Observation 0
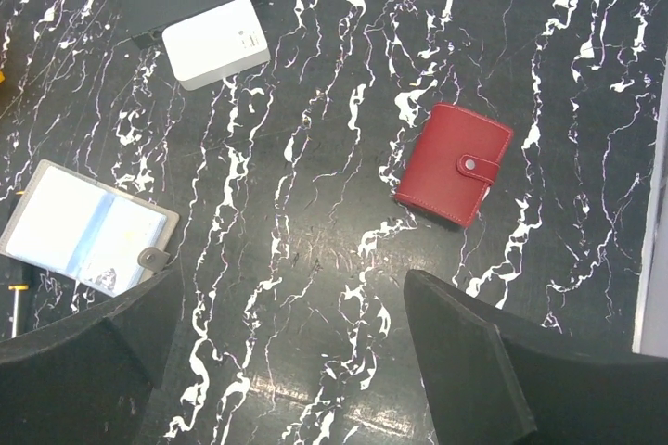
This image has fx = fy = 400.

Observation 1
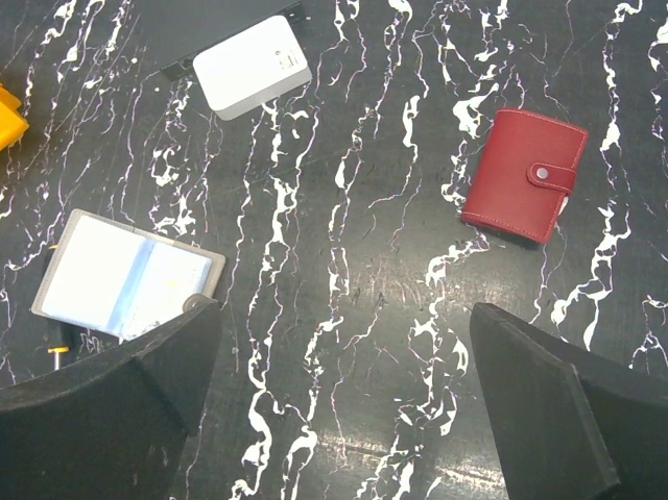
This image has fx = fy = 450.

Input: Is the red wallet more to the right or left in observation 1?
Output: Right
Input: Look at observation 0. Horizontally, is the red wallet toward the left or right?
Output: Right
